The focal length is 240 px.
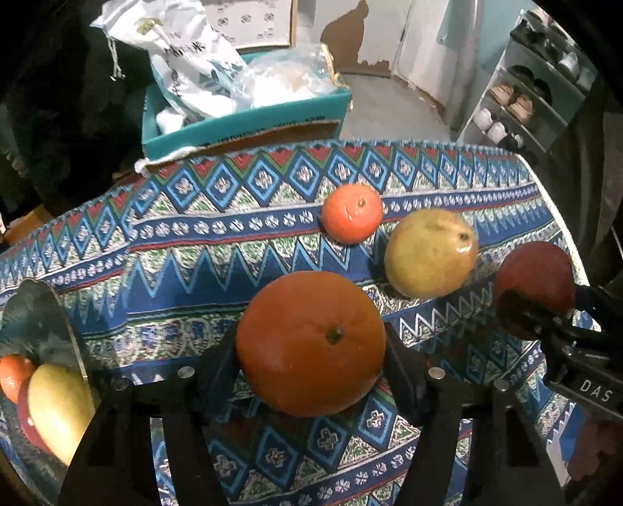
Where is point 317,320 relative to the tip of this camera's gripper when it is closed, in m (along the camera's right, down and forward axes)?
(0.003, -0.015, -0.049)

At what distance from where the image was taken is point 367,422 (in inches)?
5.26

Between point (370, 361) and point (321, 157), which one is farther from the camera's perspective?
point (321, 157)

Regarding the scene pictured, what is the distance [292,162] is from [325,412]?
19.4 cm

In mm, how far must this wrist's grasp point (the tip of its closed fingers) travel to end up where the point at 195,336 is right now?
71

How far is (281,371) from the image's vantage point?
77mm

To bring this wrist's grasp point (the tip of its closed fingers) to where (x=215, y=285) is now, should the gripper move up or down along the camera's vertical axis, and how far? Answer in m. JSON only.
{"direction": "up", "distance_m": 0.020}

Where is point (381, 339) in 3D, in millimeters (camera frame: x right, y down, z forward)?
(28, 30, 89)

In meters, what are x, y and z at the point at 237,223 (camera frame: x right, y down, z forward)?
(-0.056, -0.031, 0.178)

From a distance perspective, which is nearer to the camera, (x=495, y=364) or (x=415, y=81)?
(x=495, y=364)

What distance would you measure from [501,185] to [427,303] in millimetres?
251

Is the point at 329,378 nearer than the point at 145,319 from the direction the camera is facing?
Yes

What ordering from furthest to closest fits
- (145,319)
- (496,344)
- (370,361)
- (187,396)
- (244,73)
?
1. (244,73)
2. (496,344)
3. (145,319)
4. (370,361)
5. (187,396)

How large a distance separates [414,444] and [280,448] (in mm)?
100

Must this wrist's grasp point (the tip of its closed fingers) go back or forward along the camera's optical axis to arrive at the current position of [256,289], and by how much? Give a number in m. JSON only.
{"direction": "forward", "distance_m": 0.031}

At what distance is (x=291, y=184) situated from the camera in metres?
0.199

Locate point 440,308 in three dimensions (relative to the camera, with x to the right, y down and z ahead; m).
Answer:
(0.113, 0.040, 0.182)

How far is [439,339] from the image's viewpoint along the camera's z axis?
0.558 ft

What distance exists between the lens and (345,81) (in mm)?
1126

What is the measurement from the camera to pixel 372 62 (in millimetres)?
1148

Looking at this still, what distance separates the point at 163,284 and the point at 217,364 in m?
0.094

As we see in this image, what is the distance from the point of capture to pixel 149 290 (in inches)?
5.27

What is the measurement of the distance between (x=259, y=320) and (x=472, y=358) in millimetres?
191

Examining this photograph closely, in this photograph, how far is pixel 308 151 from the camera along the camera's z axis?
0.208 m

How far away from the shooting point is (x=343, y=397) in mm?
79

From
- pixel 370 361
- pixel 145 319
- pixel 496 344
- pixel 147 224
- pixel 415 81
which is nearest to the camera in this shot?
pixel 370 361

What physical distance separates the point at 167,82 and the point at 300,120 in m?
0.243
